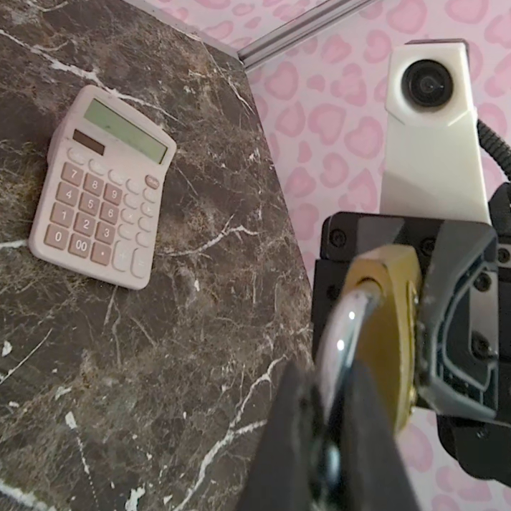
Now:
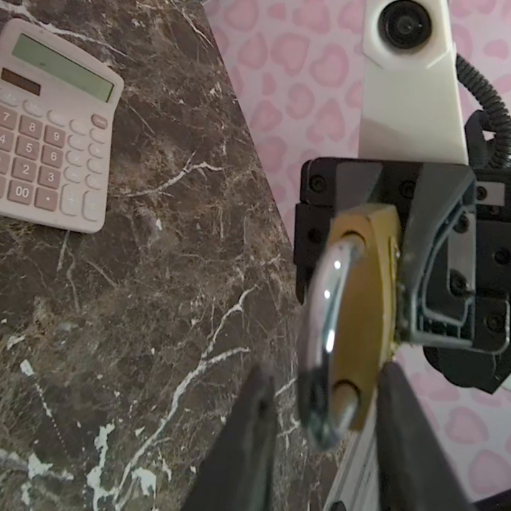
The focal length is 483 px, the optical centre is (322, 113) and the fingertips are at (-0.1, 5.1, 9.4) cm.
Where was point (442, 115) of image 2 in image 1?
[463, 173]
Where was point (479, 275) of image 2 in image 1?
[502, 340]
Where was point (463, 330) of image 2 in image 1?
[486, 396]
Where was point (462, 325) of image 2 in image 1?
[485, 391]
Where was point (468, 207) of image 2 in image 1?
[489, 265]
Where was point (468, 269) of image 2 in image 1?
[490, 332]
